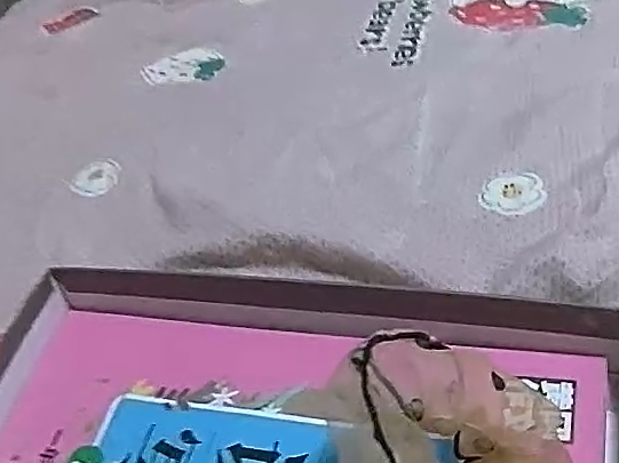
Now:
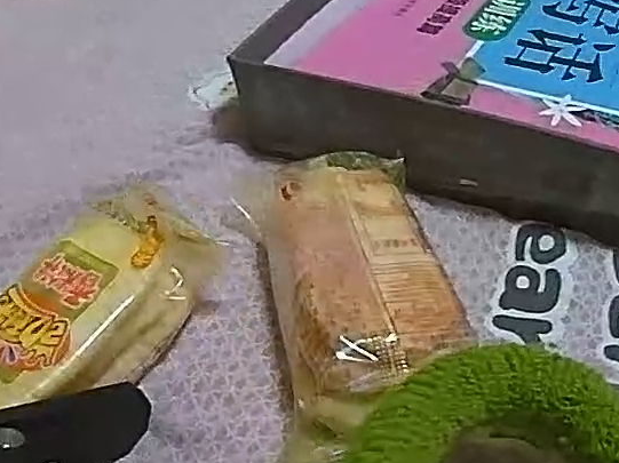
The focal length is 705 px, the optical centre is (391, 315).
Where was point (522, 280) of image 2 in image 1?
out of view
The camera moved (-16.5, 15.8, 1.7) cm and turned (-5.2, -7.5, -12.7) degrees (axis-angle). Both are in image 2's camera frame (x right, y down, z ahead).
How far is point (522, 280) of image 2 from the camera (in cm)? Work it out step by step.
In image 1: out of view, so can't triangulate
Estimated depth ~ 19.8 cm
